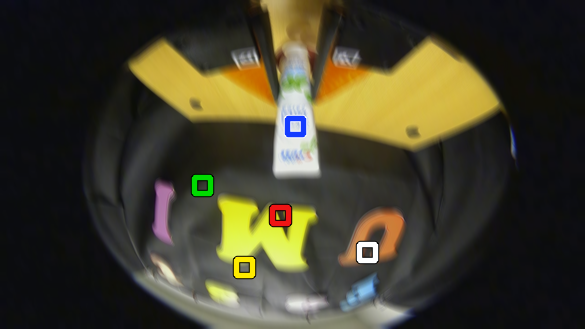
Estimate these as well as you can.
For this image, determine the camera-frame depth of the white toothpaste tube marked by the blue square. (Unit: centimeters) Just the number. 11.6
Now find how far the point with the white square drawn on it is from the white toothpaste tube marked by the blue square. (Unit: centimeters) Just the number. 66.0
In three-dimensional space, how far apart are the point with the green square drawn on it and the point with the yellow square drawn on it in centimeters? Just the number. 40.6
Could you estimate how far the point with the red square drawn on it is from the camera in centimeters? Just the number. 45.4
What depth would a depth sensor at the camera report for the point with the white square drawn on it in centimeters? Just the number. 44.5
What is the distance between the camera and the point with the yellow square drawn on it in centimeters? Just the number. 41.1
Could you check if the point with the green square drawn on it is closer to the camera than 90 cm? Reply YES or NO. YES
